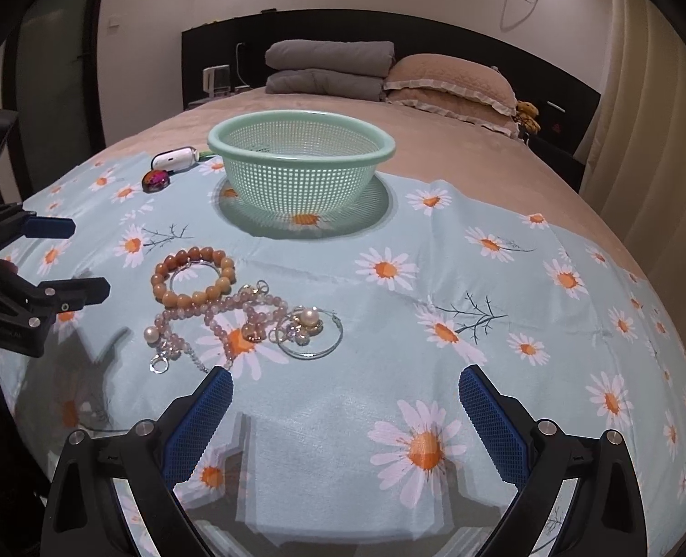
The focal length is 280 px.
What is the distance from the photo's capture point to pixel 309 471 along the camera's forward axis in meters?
0.118

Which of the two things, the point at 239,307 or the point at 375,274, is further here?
the point at 375,274

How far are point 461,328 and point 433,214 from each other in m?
0.157

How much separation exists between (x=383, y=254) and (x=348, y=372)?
0.124 meters

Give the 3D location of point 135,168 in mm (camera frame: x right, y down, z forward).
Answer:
(-377, -206, 382)

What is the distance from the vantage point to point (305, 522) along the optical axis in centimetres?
9.9

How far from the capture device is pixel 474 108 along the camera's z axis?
1.073 metres

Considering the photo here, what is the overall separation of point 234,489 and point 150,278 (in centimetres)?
18.3

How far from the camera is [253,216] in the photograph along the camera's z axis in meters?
0.281

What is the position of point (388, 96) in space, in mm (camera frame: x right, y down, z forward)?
(226, -912, 1178)

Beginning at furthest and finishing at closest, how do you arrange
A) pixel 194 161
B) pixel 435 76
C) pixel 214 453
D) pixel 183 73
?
pixel 183 73
pixel 435 76
pixel 194 161
pixel 214 453

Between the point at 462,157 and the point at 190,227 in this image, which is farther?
the point at 462,157

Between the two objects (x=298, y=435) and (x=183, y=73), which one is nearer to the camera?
(x=298, y=435)

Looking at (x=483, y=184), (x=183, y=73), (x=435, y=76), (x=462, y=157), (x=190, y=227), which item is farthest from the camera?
(x=183, y=73)

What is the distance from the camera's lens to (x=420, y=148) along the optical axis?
539mm

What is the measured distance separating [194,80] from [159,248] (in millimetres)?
2312

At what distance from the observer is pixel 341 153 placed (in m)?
0.371

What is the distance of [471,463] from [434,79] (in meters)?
1.454

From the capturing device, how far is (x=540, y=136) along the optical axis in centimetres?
127.5

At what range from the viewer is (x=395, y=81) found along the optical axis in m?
1.117

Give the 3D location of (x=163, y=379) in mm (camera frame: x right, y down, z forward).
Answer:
(-113, 63, 143)

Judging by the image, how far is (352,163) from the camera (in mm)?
229

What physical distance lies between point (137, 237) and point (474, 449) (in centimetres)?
34.6
